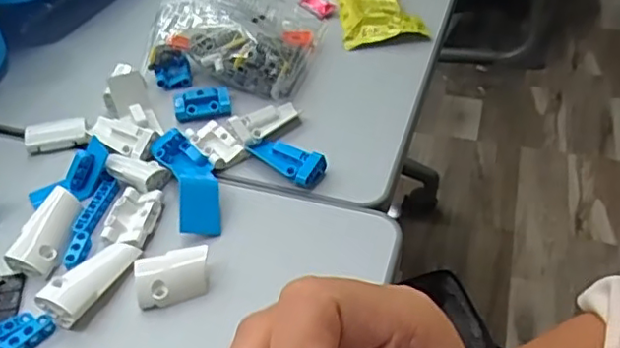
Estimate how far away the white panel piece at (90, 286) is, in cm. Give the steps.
Edges: (133, 245), (56, 324)
Physical size ≈ 7.4 cm
Apparent size = sqrt((133 - 56)^2 + (324 - 245)^2) = 110 px
Focal length ≈ 610 px
Distance = focal length * physical size / apparent size = 610 * 7.4 / 110 = 41.0 cm
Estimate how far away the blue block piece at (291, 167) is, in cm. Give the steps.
Edges: (247, 150), (324, 174)
Physical size ≈ 6.6 cm
Apparent size = sqrt((324 - 247)^2 + (174 - 150)^2) = 81 px
Distance = focal length * physical size / apparent size = 610 * 6.6 / 81 = 49.7 cm
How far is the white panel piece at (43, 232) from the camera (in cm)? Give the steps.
Edges: (67, 190), (14, 271)
Physical size ≈ 7.0 cm
Apparent size = sqrt((67 - 14)^2 + (271 - 190)^2) = 97 px
Distance = focal length * physical size / apparent size = 610 * 7.0 / 97 = 44.0 cm
